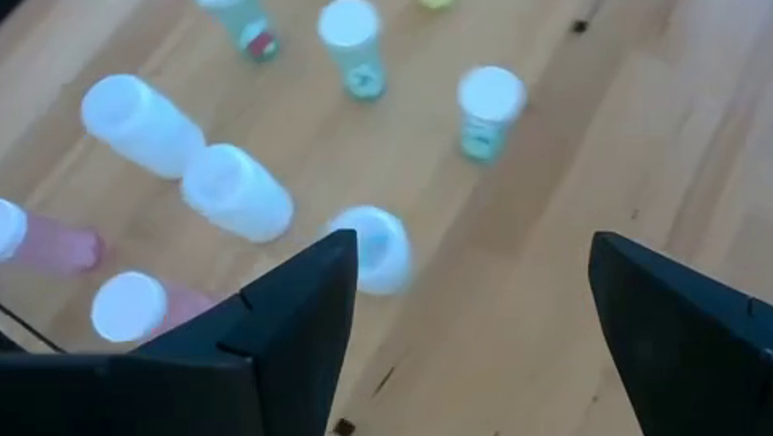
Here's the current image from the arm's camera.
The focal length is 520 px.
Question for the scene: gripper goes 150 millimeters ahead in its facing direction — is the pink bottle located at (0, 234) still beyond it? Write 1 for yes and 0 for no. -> 0
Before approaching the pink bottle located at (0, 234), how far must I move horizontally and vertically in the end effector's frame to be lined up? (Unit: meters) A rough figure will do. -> 0.19 meters to the left; 0.04 meters down
